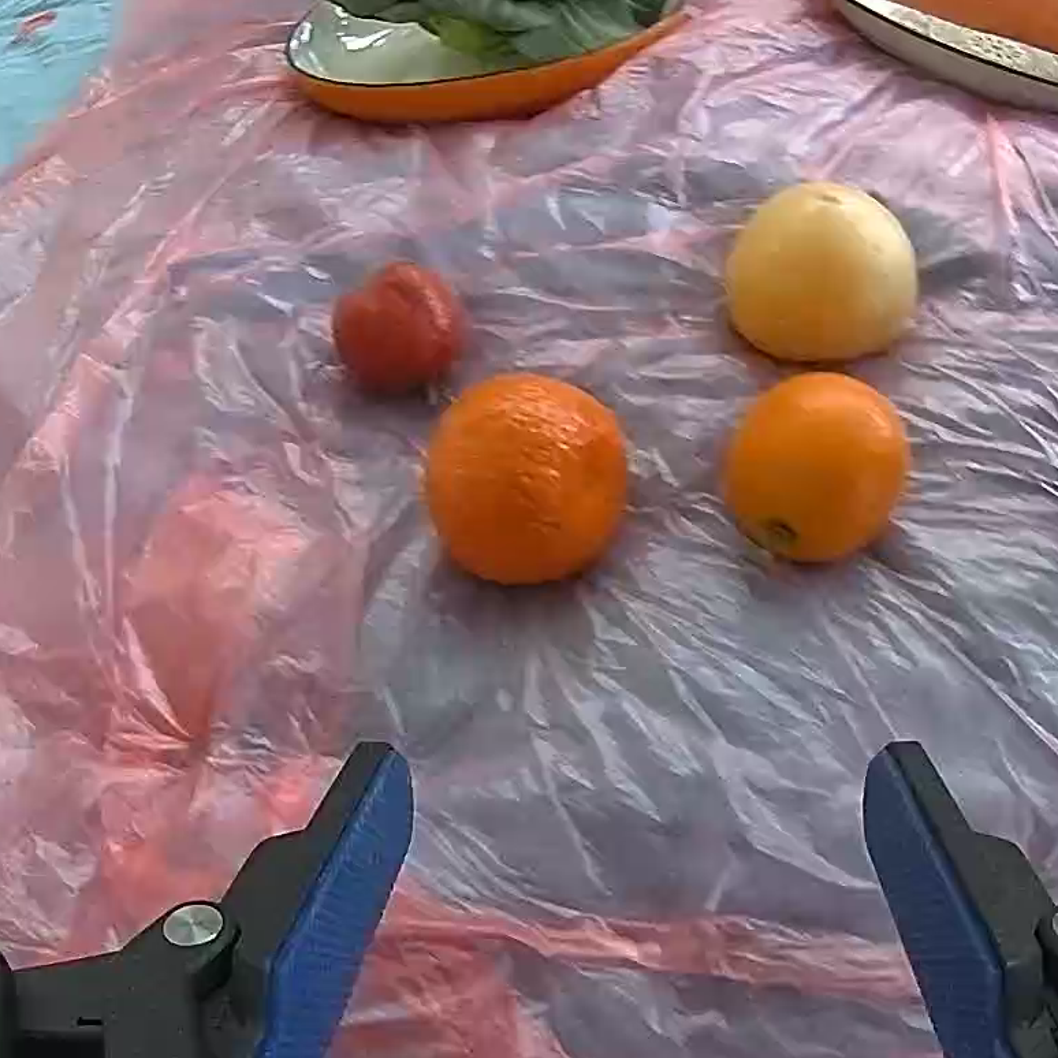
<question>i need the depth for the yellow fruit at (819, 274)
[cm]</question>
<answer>19.8 cm.</answer>
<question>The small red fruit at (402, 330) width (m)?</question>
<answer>0.033 m.</answer>
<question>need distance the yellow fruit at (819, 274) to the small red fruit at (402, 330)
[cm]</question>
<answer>10.4 cm.</answer>
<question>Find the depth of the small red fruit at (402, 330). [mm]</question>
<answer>195 mm.</answer>
